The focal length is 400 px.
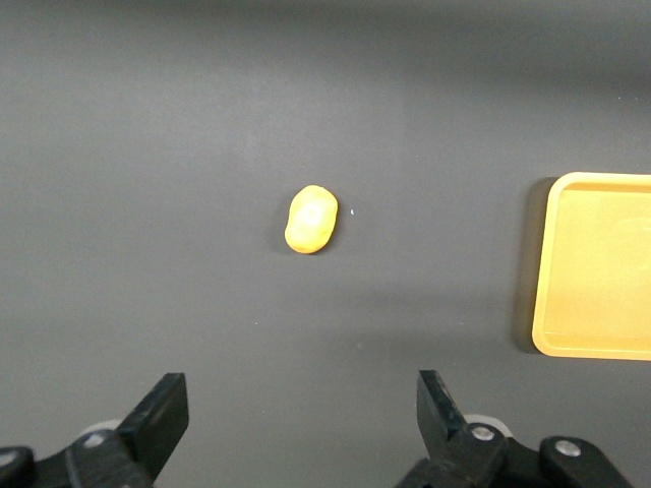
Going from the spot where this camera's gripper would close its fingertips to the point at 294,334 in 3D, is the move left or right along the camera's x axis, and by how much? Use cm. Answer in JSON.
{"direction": "left", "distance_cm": 4.1}

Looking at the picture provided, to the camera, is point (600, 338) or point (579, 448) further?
point (600, 338)

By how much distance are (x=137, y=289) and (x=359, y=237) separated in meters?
0.341

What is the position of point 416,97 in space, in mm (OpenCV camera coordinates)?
(122, -210, 546)

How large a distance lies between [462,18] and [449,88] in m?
0.093

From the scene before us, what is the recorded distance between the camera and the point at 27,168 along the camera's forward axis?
0.568m

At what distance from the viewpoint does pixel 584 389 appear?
1.968 feet

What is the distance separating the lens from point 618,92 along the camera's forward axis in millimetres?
540

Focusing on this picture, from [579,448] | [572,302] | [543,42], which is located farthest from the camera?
[572,302]

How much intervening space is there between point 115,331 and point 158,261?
13.2 cm

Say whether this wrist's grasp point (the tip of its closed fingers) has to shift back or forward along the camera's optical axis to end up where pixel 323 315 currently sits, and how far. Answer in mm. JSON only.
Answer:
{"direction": "forward", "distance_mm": 427}

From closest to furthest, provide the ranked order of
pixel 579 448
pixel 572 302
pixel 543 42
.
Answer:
pixel 579 448, pixel 543 42, pixel 572 302

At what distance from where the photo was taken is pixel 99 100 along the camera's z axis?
1.816 ft

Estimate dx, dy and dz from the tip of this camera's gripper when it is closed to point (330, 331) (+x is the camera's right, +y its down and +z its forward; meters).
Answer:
(0.012, 0.064, 0.430)

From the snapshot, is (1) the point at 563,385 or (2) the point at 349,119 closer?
(2) the point at 349,119

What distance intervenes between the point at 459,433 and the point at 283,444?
58.3 centimetres

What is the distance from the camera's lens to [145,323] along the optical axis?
23.54 inches

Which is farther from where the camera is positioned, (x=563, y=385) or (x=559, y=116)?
(x=563, y=385)

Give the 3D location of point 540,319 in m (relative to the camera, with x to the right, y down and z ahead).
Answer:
(0.304, 0.102, 0.561)

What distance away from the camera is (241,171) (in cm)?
56.4

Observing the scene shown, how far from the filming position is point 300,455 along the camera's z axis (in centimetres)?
62.3

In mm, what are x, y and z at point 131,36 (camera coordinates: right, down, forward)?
(-273, -294, 541)

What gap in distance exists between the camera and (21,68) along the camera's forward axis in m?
0.549

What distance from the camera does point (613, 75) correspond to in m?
0.537

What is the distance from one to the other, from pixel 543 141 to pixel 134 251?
0.611m

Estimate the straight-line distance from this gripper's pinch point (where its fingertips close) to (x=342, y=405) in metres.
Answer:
0.483

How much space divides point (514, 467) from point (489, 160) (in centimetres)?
52.3
